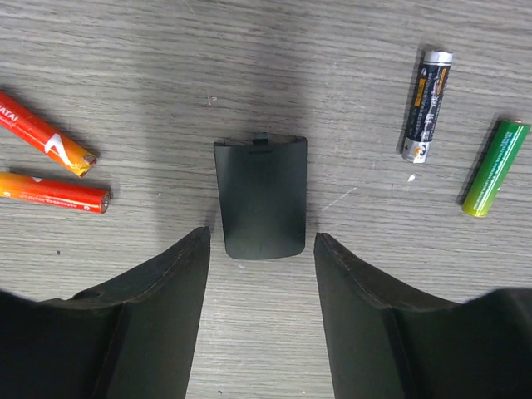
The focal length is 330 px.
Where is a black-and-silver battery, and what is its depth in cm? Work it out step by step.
Pixel: (426, 104)
Endpoints: (410, 162), (439, 50)
Apparent size = sqrt((439 - 410)^2 + (162 - 50)^2) = 116 px
Real size ≈ 4.2 cm
Depth = focal length * real size / apparent size = 330 * 4.2 / 116 = 11.9 cm
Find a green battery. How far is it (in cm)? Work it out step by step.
Pixel: (496, 167)
Endpoints: (470, 214), (517, 120)
Apparent size = sqrt((517 - 470)^2 + (214 - 120)^2) = 105 px
Real size ≈ 4.3 cm
Depth = focal length * real size / apparent size = 330 * 4.3 / 105 = 13.5 cm
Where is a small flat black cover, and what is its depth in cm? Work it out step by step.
Pixel: (261, 196)
Endpoints: (219, 196), (306, 196)
Apparent size = 306 - 219 = 87 px
Real size ≈ 3.8 cm
Depth = focal length * real size / apparent size = 330 * 3.8 / 87 = 14.4 cm
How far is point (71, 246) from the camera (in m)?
0.15
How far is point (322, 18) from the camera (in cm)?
11.6
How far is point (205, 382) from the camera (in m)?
0.20
